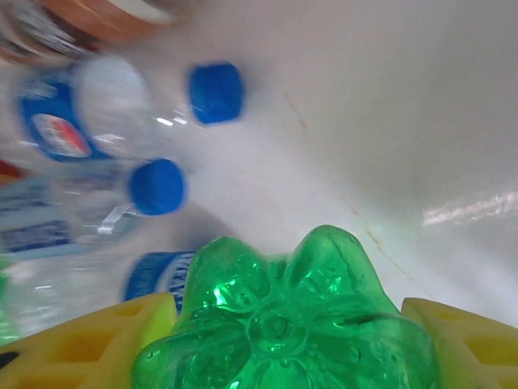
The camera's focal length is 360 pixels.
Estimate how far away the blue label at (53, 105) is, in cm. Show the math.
Real size ≈ 4.9 cm
Edge pixels: (40, 70), (73, 161)
Size in pixels = √((73 - 40)² + (161 - 70)²) = 97 px
Distance from the camera = focal length · real size / size in pixels = 360 · 4.9 / 97 = 18.2 cm
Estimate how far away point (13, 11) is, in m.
0.169
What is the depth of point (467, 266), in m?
0.188
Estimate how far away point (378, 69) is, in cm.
16.9
